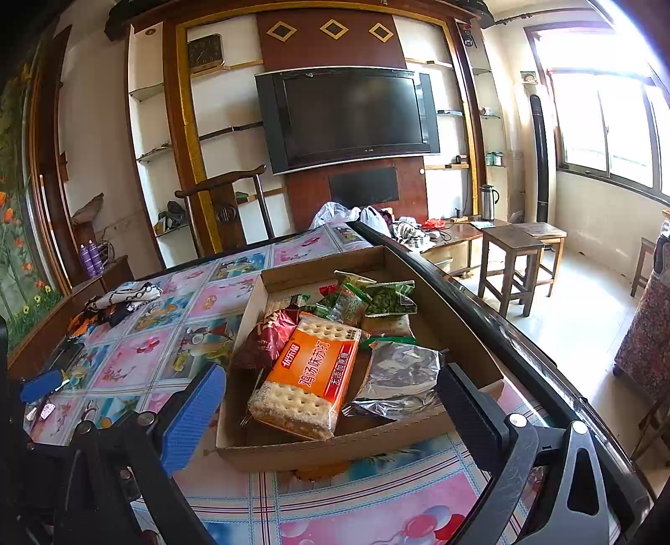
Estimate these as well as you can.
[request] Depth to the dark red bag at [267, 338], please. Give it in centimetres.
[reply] 19.4
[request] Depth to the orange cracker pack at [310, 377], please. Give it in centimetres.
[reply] 17.9
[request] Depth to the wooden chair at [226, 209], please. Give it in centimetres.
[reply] 112.7
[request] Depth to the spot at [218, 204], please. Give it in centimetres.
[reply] 111.5
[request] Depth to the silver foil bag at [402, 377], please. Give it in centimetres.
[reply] 18.5
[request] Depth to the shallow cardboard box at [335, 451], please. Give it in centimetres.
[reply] 13.9
